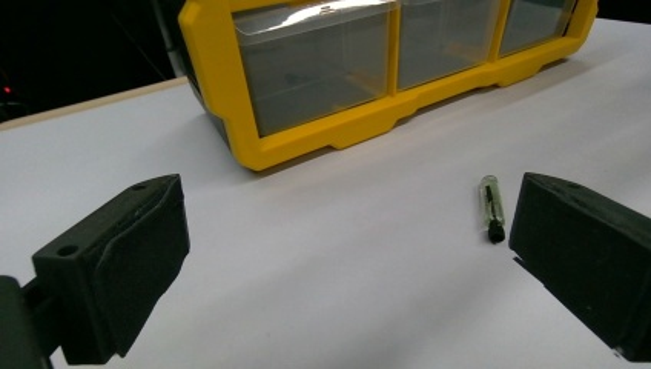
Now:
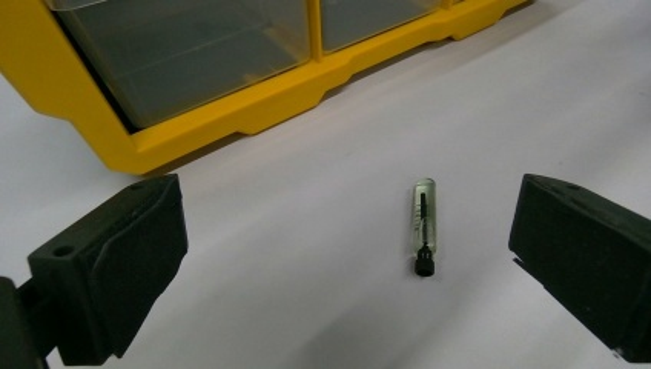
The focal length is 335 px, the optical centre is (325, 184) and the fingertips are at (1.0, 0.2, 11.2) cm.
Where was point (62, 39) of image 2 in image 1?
[241, 63]
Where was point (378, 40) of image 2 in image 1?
[438, 83]
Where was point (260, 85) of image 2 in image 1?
[347, 111]
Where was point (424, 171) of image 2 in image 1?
[485, 174]
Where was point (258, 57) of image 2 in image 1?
[342, 93]
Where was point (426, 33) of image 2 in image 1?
[476, 79]
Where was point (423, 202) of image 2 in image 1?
[488, 191]
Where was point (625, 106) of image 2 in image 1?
out of view
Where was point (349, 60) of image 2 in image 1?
[416, 96]
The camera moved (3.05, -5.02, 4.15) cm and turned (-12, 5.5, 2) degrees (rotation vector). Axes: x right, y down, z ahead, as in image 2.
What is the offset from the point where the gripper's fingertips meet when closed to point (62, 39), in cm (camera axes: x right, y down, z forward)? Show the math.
Match in image 1: (241, 63)
Lens distortion: small
Corrected for the turn = (241, 63) rotated by (12, -5.5, -2) degrees = (188, -26)
Shift in x = 188 − 62 = 126 px
Pixels from centre = 188 − 325 = -137 px
Depth = (focal length × move right − pixels from centre × move ahead) ÷ shift = (335 × 3.05 − (-137) × 4.15) ÷ 126 = (1021.75 − (-568.55)) ÷ 126 = 1590.3 ÷ 126 = 12.6 cm
Right of the camera = (x − centre x) × depth ÷ focal length = (62 − 325) × 12.6 ÷ 335 = -9.9 cm
Down from the camera = (y − centre y) × depth ÷ focal length = (39 − 184) × 12.6 ÷ 335 = -5.5 cm
Offset = (right, down, depth) − fingertips = (-9.9, -5.5, 12.6) − (1.0, 0.2, 11.2) = (-10.9, -5.7, 1.4) cm
Between the fingers? no
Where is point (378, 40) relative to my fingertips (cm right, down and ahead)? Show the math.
Match in image 1: (438, 83)
Lens distortion: small
Corrected for the turn = (438, 83) rotated by (12, -5.5, -2) degrees = (407, 0)
Shift in y = 0 − 40 = -40 px
Pixels from centre = 0 − 184 = -184 px
Depth = (focal length × move down − pixels from centre × move ahead) ÷ shift = (335 × (-5.02) − (-184) × 4.15) ÷ (-40) = (-1681.7 − (-763.6)) ÷ (-40) = -918.1 ÷ (-40) = 23.0 cm
Right of the camera = (x − centre x) × depth ÷ focal length = (378 − 325) × 23.0 ÷ 335 = 3.6 cm
Down from the camera = (y − centre y) × depth ÷ focal length = (40 − 184) × 23.0 ÷ 335 = -9.9 cm
Offset = (right, down, depth) − fingertips = (3.6, -9.9, 23.0) − (1.0, 0.2, 11.2) = (2.6, -10.1, 11.8) cm
Between the fingers? no
